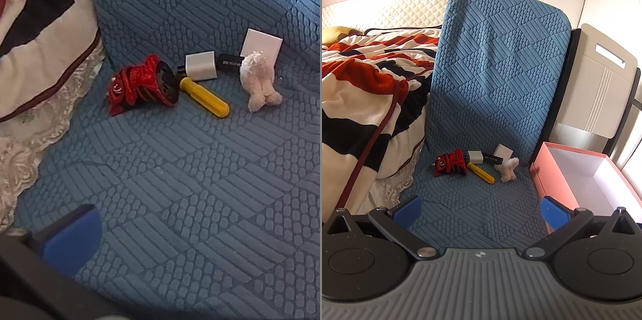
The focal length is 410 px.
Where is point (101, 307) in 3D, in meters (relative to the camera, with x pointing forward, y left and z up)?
(0.067, 0.011, -0.025)

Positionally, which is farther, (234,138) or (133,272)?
(234,138)

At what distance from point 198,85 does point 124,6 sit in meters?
0.166

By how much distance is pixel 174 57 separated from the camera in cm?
61.2

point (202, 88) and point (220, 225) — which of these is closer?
point (220, 225)

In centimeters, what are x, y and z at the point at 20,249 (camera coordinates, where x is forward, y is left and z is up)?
(8.5, 3.1, -2.0)

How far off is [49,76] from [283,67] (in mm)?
323

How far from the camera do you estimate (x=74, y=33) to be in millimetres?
566

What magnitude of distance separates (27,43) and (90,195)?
21.1 cm

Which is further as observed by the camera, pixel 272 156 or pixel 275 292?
pixel 272 156

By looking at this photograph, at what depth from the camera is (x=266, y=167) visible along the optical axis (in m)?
0.446

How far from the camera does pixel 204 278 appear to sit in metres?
0.375

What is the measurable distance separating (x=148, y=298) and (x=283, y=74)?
34.9 cm

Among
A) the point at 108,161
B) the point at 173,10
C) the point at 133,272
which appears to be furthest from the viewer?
the point at 173,10

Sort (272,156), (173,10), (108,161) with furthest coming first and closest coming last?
(173,10)
(108,161)
(272,156)

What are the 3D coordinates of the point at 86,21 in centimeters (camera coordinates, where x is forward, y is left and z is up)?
(58.4, 11.5, 20.3)

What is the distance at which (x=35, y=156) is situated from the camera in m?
0.532

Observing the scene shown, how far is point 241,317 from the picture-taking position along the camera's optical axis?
34.1cm

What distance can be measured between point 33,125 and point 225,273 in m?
0.308

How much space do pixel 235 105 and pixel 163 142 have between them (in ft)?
0.357

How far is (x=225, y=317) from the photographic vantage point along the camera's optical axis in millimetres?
346

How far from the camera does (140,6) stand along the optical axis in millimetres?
571

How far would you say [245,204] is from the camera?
420 mm
